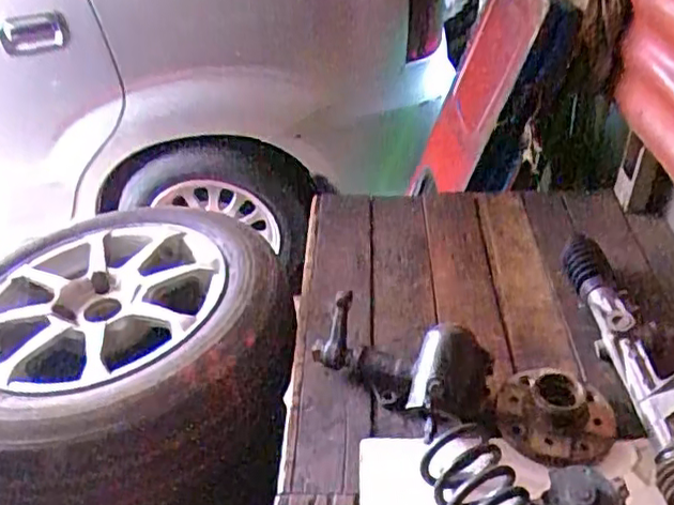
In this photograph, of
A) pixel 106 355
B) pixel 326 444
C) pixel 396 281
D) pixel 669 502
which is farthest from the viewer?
pixel 396 281

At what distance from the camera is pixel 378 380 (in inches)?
35.91

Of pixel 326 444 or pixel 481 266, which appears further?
pixel 481 266

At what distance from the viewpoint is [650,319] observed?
913 millimetres

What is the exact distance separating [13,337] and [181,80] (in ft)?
2.992

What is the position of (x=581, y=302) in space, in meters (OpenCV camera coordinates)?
(0.360, 0.073, 0.991)

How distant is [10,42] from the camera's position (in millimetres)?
1714

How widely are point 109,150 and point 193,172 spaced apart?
0.253 metres

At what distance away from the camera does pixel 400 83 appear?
1.821 metres

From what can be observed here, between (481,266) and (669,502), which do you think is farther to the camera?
(481,266)

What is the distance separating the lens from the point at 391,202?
1.272 m

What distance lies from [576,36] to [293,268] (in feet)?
2.387

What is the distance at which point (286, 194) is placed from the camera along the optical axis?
82.90 inches

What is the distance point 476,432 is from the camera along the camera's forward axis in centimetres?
74.7

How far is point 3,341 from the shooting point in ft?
3.338

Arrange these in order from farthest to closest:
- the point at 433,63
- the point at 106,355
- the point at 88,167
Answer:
the point at 88,167, the point at 433,63, the point at 106,355

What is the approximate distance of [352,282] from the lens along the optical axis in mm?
1170

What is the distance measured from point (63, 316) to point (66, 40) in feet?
3.316

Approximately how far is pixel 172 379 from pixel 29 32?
1213 millimetres

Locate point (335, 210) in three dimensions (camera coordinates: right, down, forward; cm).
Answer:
(-0.3, -7.8, 124.0)

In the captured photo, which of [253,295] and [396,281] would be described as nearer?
[253,295]

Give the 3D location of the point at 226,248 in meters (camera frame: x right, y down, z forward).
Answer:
(-0.191, -0.006, 1.162)

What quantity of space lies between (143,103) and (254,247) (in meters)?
0.877
